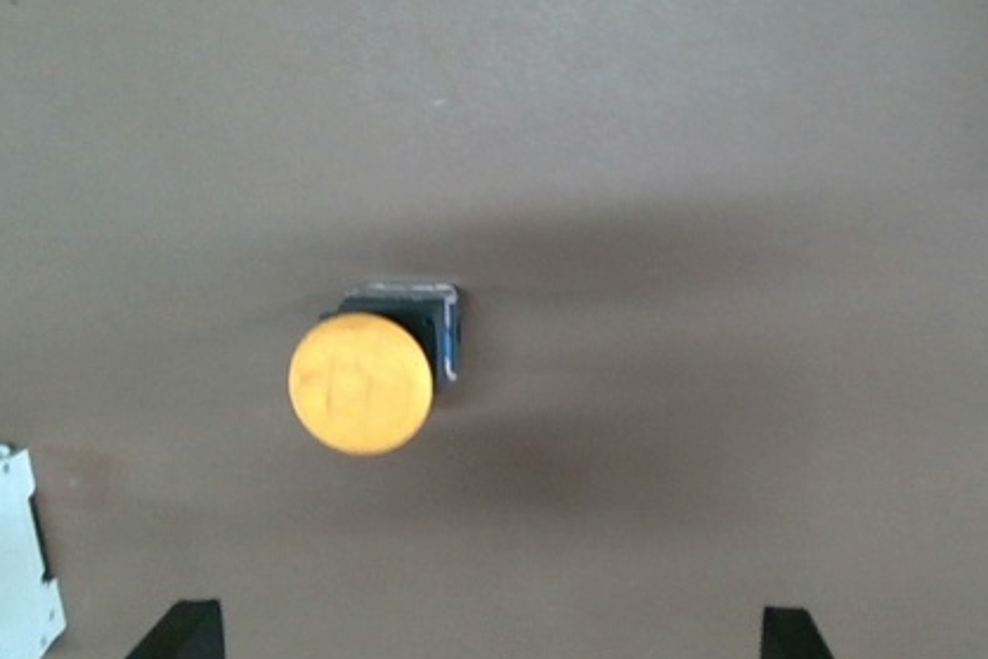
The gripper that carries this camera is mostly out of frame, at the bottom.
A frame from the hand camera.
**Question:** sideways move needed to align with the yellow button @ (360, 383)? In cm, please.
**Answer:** Left: 4.3 cm

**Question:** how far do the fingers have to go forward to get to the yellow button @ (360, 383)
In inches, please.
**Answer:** 3.4 in

